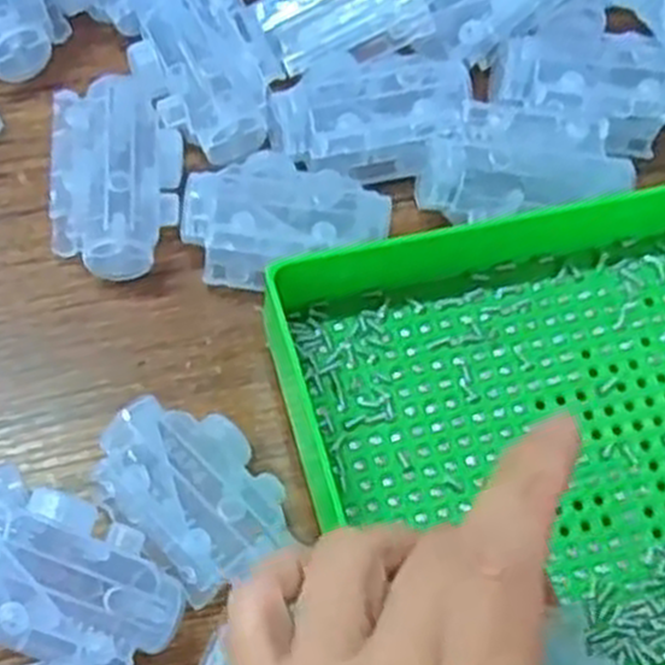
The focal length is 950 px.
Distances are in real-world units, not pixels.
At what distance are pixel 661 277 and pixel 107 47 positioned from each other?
221 millimetres

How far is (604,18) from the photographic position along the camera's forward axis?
0.390m

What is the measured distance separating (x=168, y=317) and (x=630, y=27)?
0.201 meters

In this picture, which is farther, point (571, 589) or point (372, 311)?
point (372, 311)

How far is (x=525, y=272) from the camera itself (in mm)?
347

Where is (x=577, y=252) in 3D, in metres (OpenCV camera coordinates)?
(0.082, -0.026, 0.352)

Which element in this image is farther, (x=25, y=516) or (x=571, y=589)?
(x=571, y=589)

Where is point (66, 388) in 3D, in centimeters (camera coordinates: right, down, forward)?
(-9.0, 1.9, 31.5)

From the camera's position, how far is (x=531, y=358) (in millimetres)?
334

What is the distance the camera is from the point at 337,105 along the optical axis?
0.346m

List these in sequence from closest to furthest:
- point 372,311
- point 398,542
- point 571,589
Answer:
point 398,542
point 571,589
point 372,311

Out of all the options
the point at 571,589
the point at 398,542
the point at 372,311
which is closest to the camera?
the point at 398,542

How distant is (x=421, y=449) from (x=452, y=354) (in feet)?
0.118

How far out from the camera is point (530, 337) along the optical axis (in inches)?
13.27

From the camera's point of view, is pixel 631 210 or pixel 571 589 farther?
pixel 631 210

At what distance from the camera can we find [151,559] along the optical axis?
0.272m

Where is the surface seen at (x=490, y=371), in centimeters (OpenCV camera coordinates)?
(5.1, 1.4, 32.9)

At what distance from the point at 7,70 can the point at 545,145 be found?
0.196 m

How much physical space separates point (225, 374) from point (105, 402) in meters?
0.043

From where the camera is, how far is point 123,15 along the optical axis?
36.9 centimetres

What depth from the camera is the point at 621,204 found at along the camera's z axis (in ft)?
1.173

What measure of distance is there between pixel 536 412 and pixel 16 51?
226 mm

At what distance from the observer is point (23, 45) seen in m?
0.353
